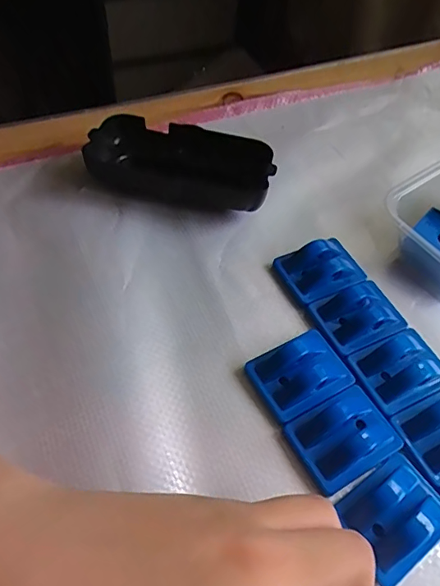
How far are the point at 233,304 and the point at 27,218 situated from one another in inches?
5.27

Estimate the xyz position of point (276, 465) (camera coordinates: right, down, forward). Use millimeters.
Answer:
(24, 75, 204)

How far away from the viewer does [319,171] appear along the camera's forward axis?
1.045ft

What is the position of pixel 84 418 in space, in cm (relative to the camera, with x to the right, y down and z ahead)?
(-6.0, 5.6, 20.9)

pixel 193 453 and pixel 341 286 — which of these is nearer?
pixel 193 453

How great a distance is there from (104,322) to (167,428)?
64 millimetres

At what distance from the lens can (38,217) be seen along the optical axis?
0.278 m

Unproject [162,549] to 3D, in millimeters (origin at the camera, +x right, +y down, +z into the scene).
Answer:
(-16, 71, 130)

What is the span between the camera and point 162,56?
1107 millimetres

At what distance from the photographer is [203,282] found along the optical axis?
10.30 inches

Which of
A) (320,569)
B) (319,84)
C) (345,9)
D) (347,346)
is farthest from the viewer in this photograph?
(345,9)

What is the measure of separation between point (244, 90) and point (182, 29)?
0.889 m

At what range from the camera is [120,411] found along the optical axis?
212 mm

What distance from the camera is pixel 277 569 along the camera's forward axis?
0.130 metres

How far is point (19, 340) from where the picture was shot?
0.766 ft

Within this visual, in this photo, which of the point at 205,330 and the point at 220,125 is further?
the point at 220,125

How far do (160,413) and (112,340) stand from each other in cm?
4.5

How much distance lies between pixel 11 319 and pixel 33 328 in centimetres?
1.3

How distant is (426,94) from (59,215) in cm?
32.3

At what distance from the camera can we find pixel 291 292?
0.262 m

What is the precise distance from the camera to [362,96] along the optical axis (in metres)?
0.390

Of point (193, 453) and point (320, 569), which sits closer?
point (320, 569)

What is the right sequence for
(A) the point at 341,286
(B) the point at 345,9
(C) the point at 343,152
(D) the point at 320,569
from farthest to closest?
(B) the point at 345,9, (C) the point at 343,152, (A) the point at 341,286, (D) the point at 320,569
